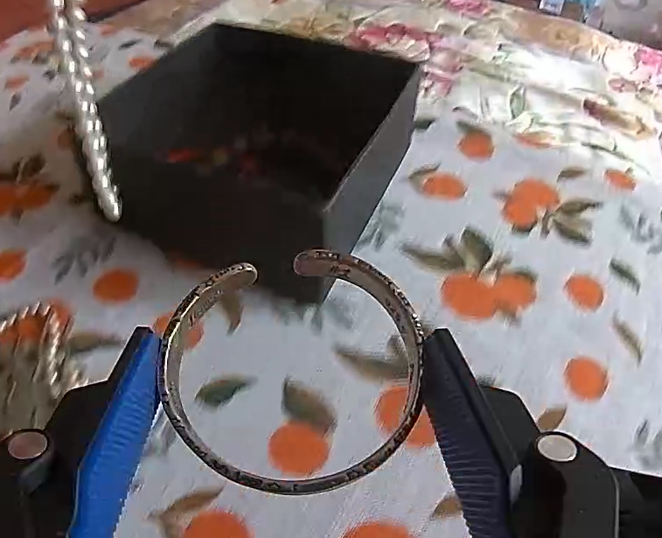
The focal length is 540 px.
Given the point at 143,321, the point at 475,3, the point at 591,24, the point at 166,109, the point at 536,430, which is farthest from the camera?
the point at 591,24

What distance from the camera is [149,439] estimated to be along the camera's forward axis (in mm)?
181

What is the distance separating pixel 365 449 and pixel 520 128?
789 mm

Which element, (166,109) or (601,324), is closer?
(601,324)

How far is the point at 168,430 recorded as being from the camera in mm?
183

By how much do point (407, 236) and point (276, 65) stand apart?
124mm

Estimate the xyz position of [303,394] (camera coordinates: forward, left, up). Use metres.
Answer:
(0.198, 0.010, -0.047)

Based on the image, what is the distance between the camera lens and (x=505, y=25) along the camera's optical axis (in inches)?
45.46

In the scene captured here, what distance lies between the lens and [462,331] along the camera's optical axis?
219 mm

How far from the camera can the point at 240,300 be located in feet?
0.741

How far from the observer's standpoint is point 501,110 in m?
0.888

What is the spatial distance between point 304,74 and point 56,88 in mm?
196

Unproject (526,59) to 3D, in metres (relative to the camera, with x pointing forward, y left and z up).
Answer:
(1.055, -0.432, 0.443)

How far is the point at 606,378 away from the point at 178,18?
1.068 metres

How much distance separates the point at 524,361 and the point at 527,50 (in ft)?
3.541

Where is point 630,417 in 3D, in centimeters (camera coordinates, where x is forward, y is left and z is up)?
(19.1, -12.3, -6.3)

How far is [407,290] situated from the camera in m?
0.233

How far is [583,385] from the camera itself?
0.202 m

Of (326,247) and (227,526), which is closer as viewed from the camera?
(227,526)

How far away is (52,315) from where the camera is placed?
21.2 centimetres

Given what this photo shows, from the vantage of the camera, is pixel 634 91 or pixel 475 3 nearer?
pixel 634 91

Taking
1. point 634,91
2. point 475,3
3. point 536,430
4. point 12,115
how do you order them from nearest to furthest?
point 536,430
point 12,115
point 634,91
point 475,3

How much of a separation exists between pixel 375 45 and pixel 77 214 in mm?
937
